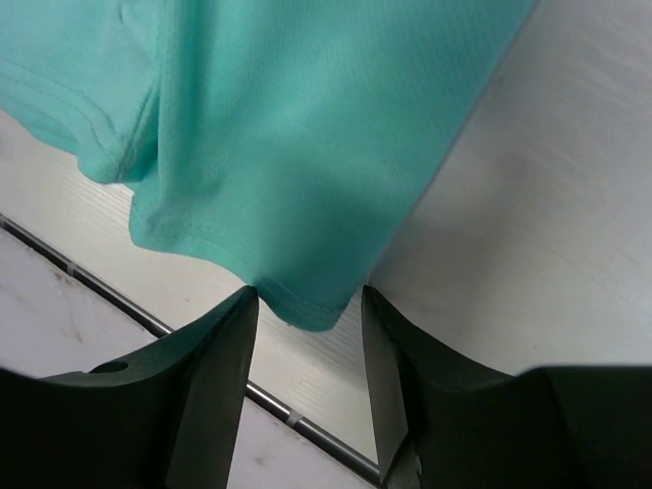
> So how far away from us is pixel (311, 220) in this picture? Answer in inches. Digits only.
5.0
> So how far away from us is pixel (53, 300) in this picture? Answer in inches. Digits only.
10.7
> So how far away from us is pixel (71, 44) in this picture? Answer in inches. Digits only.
5.1
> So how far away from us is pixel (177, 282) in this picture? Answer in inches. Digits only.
7.8
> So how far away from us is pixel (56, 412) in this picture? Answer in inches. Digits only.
1.6
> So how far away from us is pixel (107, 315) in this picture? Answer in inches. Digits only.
9.7
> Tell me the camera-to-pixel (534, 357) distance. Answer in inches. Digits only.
5.2
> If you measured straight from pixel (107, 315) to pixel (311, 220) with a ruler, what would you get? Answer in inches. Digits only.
7.3
